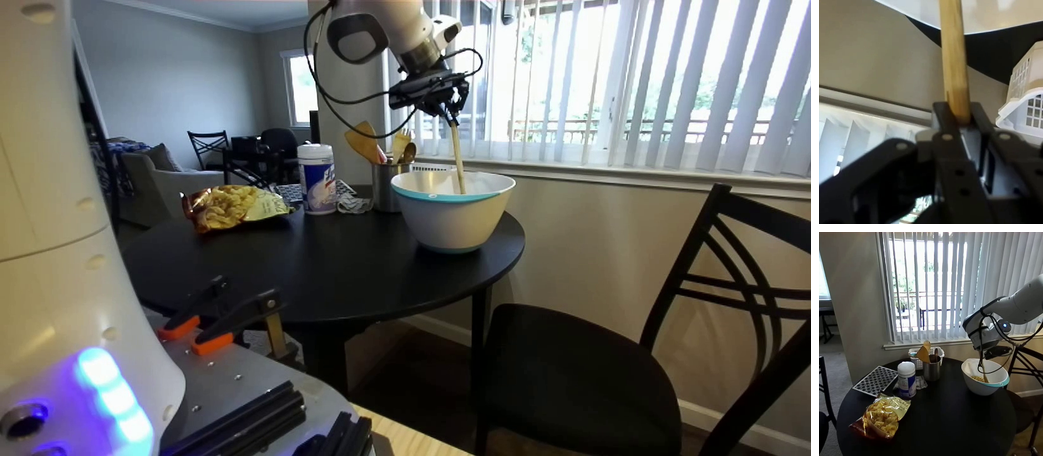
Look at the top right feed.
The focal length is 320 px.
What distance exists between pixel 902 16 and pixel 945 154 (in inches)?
26.72

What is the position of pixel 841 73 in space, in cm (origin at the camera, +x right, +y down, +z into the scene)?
(-20.5, -8.7, 72.2)

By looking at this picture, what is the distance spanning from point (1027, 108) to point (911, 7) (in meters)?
0.431

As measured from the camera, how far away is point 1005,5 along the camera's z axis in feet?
0.962

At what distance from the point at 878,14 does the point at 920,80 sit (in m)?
0.188

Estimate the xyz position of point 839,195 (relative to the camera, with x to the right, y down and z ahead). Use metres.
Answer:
(-0.027, 0.024, 0.094)

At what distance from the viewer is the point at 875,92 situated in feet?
2.376

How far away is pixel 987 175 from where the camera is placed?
138 millimetres

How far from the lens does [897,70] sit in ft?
2.405

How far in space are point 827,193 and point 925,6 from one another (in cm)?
23.6

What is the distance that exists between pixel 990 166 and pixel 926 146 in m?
0.027

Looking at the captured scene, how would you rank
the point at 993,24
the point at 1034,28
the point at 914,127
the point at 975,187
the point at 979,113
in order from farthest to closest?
the point at 914,127 → the point at 1034,28 → the point at 993,24 → the point at 979,113 → the point at 975,187

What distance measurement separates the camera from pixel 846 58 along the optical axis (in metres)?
0.727

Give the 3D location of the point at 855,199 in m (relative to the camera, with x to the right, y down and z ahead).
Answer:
(-0.022, 0.025, 0.094)

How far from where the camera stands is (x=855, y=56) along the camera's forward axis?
28.70 inches

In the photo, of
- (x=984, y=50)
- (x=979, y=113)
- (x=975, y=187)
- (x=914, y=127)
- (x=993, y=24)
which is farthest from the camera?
(x=914, y=127)

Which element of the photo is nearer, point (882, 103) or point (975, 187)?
point (975, 187)

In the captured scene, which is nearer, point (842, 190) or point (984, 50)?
point (842, 190)

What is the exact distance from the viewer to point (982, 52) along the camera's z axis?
24.38 inches

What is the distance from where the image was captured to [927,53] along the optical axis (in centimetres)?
74.1

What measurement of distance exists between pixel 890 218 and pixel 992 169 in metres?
0.044

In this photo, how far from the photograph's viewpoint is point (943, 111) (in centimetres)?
15.7

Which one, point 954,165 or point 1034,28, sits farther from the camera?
point 1034,28
